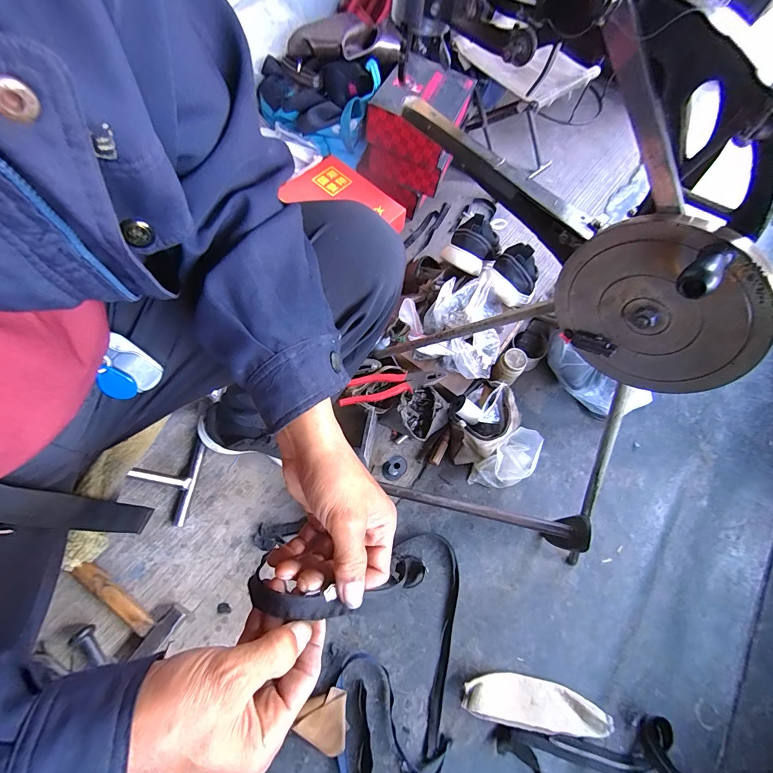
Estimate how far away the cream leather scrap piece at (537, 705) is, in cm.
57.6
